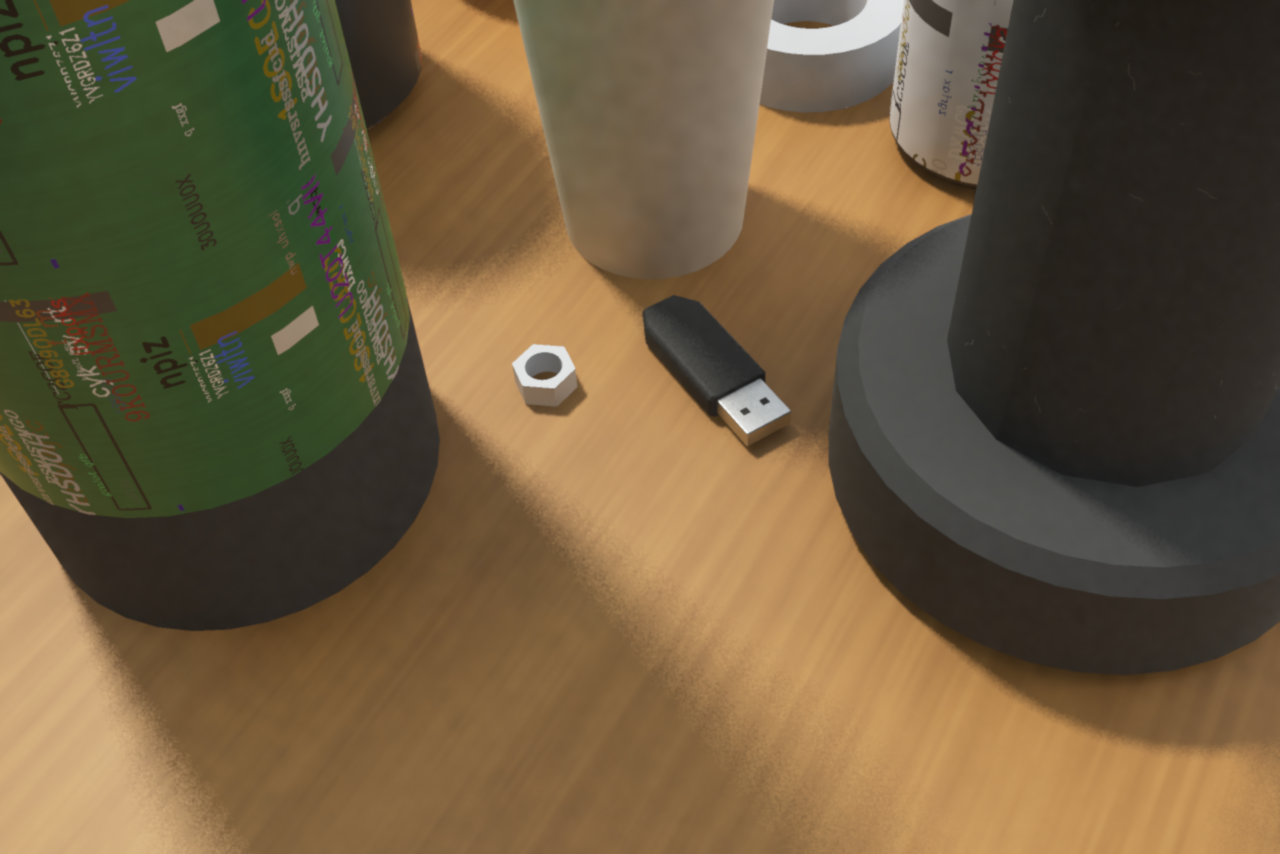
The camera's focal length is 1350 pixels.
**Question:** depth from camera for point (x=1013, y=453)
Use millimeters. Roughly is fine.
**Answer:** 253

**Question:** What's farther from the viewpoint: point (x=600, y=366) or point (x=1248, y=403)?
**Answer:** point (x=600, y=366)

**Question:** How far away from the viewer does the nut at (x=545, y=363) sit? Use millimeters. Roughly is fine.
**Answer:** 316

